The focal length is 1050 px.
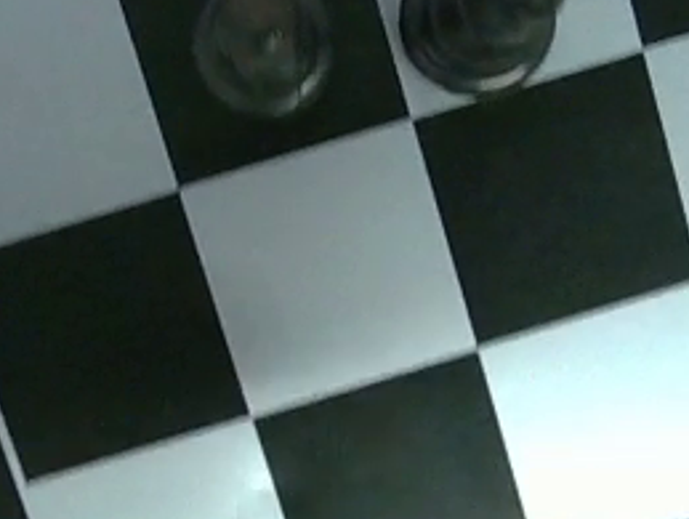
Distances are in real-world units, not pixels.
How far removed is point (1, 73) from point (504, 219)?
67 millimetres

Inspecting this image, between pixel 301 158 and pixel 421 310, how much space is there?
0.025m

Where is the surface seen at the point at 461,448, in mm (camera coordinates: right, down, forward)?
(16, 26, 140)

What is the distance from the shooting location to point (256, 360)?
138mm

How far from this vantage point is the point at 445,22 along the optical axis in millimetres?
123

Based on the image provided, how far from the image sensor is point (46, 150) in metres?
0.135

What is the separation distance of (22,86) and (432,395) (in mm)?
67

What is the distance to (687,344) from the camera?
0.140m

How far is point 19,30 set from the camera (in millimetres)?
133

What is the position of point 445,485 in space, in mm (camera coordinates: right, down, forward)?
(14, 31, 140)

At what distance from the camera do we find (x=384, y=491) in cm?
14.0

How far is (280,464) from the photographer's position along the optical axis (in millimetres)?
139

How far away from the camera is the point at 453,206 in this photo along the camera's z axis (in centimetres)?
13.7

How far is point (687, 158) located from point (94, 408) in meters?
0.085

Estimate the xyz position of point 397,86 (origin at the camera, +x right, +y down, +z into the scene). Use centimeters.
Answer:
(0.7, -2.2, 13.6)

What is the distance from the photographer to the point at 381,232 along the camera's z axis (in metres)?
0.137

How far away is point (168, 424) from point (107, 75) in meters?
0.046

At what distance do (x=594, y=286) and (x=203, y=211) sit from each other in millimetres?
53
